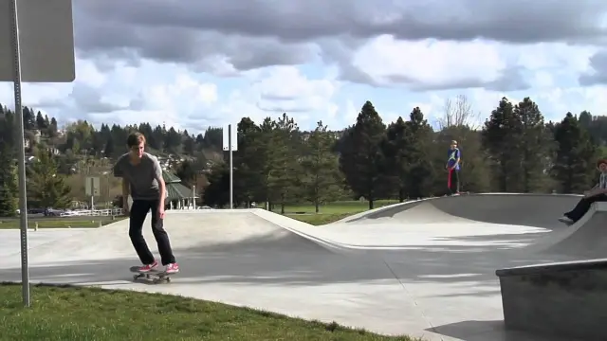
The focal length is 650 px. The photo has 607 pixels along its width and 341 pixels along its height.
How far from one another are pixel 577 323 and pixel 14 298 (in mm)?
4847

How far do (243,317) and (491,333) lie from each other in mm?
1956

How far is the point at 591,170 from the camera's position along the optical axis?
164 feet

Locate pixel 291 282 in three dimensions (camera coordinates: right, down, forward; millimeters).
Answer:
(-134, 1273, 7312)

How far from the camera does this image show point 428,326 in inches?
204

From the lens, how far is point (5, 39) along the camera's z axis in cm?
571

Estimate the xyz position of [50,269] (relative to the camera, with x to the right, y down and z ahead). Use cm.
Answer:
(-328, 129, 838)

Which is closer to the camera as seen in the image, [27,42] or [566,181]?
[27,42]

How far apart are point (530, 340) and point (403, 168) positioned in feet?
174

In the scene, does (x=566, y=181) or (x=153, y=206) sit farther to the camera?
(x=566, y=181)

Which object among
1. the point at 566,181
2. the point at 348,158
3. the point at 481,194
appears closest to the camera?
the point at 481,194

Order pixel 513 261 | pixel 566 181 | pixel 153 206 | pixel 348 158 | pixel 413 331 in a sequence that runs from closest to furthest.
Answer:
1. pixel 413 331
2. pixel 153 206
3. pixel 513 261
4. pixel 566 181
5. pixel 348 158

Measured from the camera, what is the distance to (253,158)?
5334cm

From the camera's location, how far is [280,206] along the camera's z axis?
2512 inches

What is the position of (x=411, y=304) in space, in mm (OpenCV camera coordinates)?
(1008, 1256, 6043)

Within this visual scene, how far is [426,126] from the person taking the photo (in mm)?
58688

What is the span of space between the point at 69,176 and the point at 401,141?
33840mm

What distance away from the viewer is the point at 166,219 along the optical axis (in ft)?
37.7

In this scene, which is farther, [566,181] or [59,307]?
[566,181]

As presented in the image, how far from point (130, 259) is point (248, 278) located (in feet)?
9.16

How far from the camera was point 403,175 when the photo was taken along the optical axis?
57125 millimetres

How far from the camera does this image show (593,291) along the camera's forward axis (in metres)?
4.59

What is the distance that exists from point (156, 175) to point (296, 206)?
188 ft
